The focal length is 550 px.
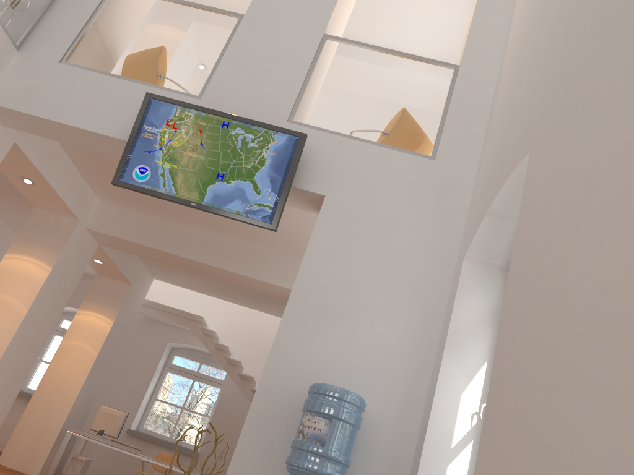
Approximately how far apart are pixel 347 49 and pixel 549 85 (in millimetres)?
2799

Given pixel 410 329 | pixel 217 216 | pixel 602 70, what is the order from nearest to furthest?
pixel 602 70, pixel 410 329, pixel 217 216

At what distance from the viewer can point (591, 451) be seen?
1.18 metres

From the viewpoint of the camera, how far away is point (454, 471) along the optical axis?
3.24 meters

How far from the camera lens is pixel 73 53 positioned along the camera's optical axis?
509 cm

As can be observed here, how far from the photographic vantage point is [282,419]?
12.0ft

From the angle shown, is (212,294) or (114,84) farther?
(212,294)

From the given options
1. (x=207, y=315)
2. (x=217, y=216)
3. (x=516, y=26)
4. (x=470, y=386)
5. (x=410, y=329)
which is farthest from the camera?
(x=207, y=315)

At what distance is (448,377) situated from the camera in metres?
3.49

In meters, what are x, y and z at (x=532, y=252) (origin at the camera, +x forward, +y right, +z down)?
(2.11, 0.83, 0.06)

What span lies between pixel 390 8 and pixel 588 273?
22.5 ft

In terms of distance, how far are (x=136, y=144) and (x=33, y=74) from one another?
1.41 meters

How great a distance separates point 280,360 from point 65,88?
3128 mm

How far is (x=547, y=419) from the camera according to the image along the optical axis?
1478 mm

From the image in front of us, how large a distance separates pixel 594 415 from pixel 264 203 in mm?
3279

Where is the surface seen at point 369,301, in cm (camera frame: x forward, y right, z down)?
(403, 39, 47)

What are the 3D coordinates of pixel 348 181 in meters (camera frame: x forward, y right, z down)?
(4.48, 0.26, -0.46)

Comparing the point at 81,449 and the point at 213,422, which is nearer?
the point at 81,449

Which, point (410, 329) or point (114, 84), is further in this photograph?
point (114, 84)

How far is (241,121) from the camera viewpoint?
14.4ft

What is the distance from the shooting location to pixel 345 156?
4585 mm

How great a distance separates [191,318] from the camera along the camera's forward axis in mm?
9703

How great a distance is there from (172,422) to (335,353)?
9.09 metres
